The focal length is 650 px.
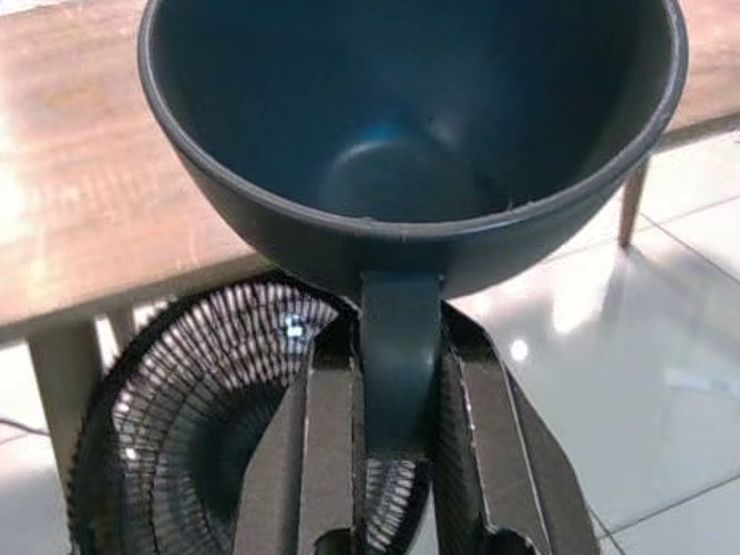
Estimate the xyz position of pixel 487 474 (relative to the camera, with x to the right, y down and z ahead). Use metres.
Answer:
(0.013, 0.021, 0.071)

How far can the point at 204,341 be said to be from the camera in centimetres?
46.8

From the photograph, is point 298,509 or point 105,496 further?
point 105,496

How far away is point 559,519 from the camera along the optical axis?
6.9 centimetres

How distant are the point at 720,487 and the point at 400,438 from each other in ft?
3.195

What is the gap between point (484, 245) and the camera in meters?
0.082

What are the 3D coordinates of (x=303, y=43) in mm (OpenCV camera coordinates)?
(-16, -55, 149)

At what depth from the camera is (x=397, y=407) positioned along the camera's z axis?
0.290 ft

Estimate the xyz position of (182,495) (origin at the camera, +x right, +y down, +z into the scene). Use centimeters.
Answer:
(-13.4, 15.5, 46.3)

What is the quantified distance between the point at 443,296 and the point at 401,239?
0.071ft

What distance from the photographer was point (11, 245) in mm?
346

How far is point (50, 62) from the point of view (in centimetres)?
58.5

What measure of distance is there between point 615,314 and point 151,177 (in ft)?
3.261

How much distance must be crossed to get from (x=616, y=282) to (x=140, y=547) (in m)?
1.054

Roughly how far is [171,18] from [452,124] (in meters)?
0.080

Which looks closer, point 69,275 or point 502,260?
point 502,260

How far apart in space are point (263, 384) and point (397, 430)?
0.412 metres

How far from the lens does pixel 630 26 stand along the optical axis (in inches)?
4.27

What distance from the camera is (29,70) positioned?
0.573m

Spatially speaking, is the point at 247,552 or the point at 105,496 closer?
the point at 247,552

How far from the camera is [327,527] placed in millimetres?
66

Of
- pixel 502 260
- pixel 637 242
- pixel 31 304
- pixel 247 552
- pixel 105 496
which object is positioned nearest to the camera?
pixel 247 552

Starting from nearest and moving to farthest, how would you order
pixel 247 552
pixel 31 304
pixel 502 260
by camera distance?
pixel 247 552, pixel 502 260, pixel 31 304
